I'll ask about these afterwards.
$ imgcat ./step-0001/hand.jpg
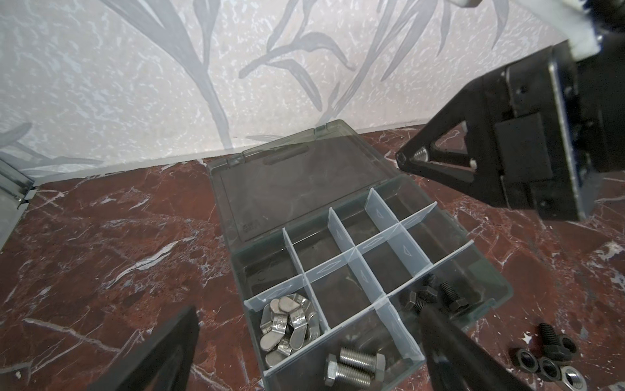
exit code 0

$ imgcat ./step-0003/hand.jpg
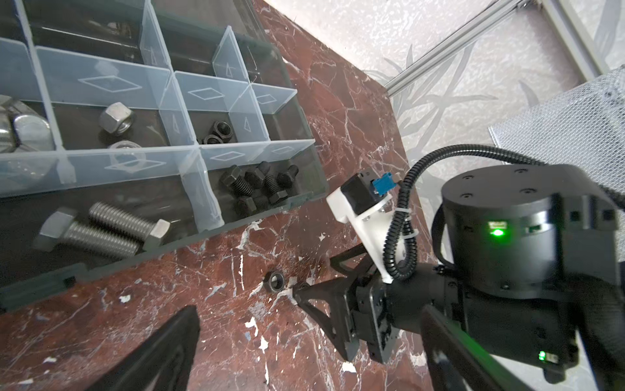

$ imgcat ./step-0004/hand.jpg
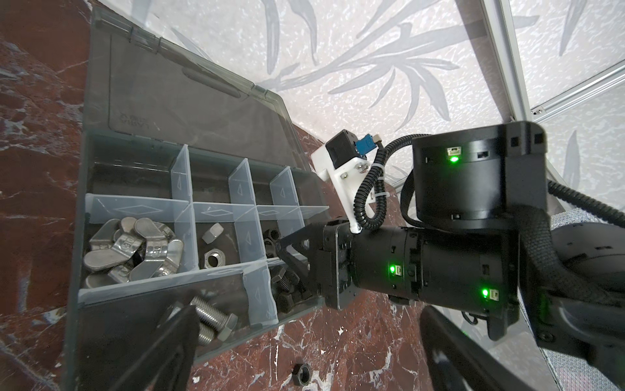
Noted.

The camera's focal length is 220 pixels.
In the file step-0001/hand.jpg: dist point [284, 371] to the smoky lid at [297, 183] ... 0.26 meters.
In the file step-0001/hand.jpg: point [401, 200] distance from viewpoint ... 0.39 meters.
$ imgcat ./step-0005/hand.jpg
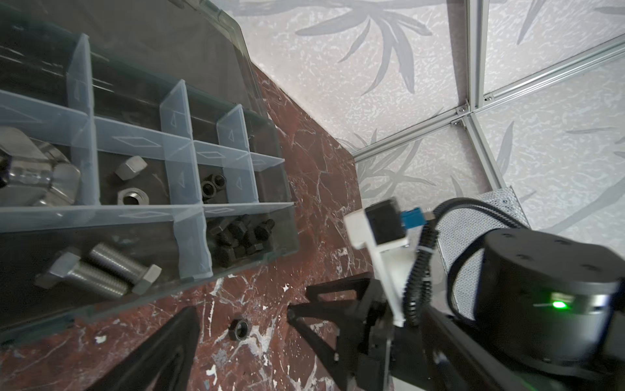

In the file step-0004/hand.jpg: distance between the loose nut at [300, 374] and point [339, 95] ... 0.49 meters.
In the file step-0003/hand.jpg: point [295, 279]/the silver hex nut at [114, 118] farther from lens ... Point [295, 279].
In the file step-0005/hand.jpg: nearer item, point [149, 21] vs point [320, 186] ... Point [149, 21].
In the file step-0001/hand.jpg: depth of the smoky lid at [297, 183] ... 0.41 meters.
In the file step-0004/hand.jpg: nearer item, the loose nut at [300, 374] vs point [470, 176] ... Point [470, 176].
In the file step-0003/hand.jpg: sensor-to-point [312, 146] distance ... 0.29 meters.
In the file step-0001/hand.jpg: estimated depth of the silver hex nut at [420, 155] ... 0.18 meters.
